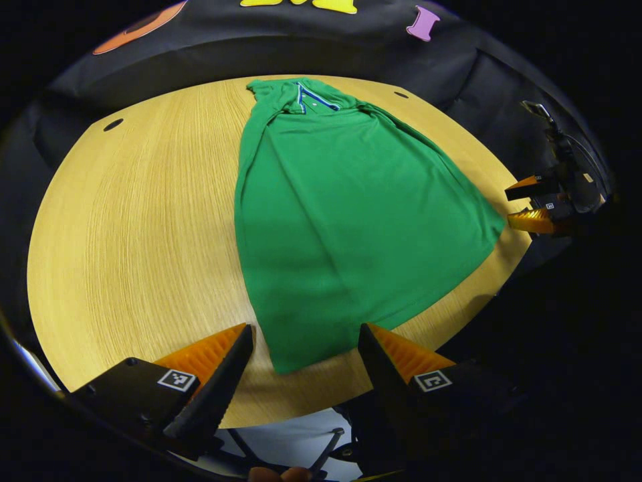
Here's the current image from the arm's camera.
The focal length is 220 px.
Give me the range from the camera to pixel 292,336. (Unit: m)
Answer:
~0.148 m
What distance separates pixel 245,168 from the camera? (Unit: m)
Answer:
~0.212 m
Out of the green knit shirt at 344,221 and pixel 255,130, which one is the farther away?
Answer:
pixel 255,130
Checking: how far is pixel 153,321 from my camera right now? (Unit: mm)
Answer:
~125 mm
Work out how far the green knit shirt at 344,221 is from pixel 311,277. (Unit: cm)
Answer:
~7.1 cm
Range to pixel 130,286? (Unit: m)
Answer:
~0.131 m
